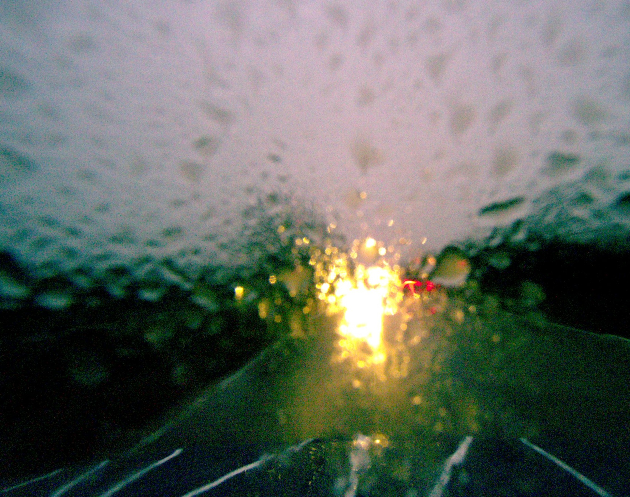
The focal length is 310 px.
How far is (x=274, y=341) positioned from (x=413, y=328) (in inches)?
170

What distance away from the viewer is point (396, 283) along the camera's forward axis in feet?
151

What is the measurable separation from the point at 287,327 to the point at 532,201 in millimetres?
21049

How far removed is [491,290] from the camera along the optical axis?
21468mm

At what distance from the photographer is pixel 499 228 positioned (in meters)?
25.2

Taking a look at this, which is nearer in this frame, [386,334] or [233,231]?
[386,334]

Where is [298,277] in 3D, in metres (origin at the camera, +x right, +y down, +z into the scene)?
(-1.65, 3.42, 36.38)

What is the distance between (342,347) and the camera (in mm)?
7335

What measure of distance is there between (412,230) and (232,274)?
1909 centimetres

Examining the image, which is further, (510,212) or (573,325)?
(510,212)

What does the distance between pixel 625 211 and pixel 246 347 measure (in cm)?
1597

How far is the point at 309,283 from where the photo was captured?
34618 millimetres

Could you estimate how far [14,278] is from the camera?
5.97 meters

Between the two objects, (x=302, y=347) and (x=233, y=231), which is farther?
(x=233, y=231)

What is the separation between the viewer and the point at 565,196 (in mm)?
18280

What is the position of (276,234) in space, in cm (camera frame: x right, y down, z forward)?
(-281, -94, 2519)

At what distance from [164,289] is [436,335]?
97.0 feet

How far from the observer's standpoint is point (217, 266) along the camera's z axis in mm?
19492

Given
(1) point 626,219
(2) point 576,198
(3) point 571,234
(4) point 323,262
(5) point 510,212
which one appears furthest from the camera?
(4) point 323,262

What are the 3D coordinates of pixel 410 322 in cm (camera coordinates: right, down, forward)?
(345, 267, 1066)

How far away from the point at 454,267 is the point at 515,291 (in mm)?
18029

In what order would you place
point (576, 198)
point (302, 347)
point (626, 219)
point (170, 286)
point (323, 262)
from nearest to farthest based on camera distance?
point (302, 347) → point (626, 219) → point (576, 198) → point (170, 286) → point (323, 262)

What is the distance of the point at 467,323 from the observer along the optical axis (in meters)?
9.55
